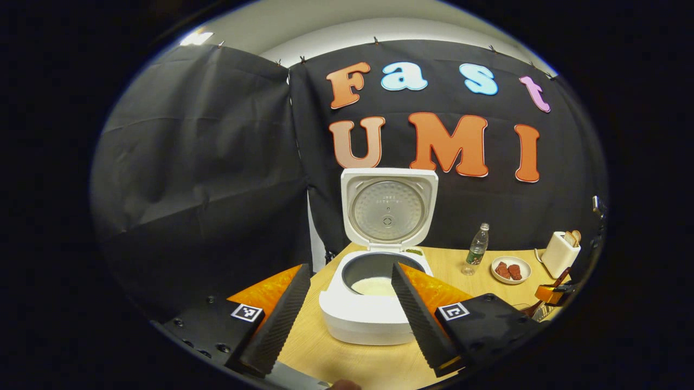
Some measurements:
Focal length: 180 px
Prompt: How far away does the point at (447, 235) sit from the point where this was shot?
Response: Around 0.707 m.

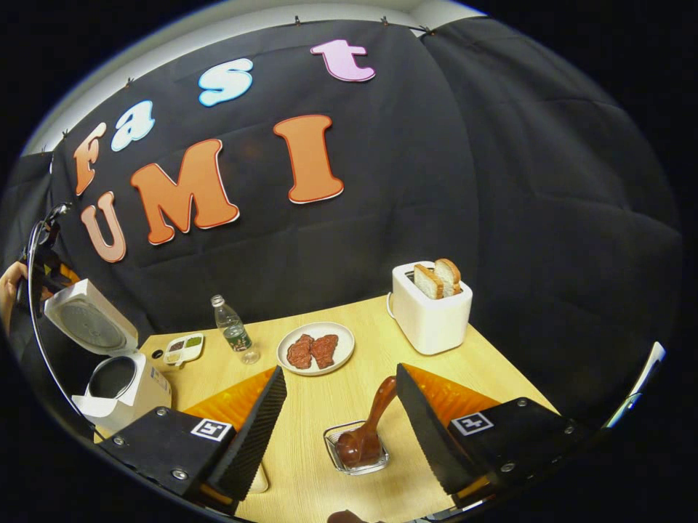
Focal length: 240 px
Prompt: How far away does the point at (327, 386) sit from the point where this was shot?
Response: Around 0.431 m.

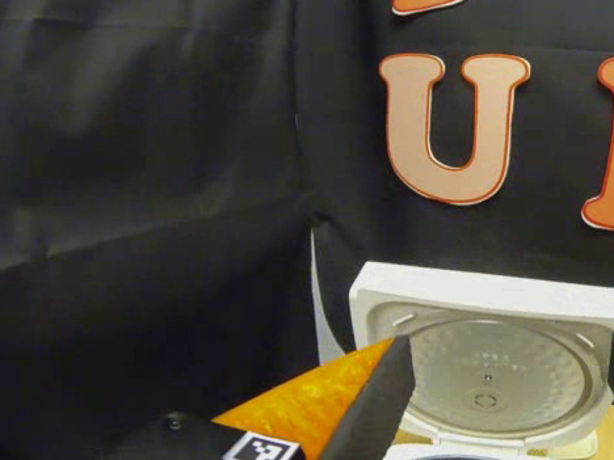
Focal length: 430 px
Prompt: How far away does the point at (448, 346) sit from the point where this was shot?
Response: Around 0.336 m.

